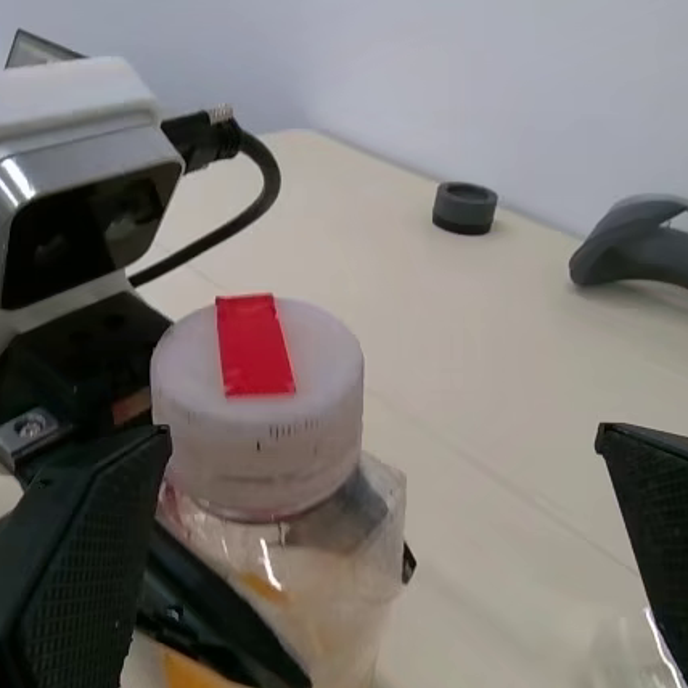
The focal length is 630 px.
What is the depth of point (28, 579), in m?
0.061
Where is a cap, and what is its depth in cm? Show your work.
Position in the image: (262, 457)
Opposite edges: (153, 407), (362, 407)
Span in the image = 362 - 153 = 209 px
Real span ≈ 4.2 cm
Depth = focal length × real span / span in the image = 630 × 4.2 / 209 = 12.7 cm
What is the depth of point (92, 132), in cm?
12.7
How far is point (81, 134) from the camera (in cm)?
12.6
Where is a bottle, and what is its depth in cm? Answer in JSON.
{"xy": [274, 494], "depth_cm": 12.5}
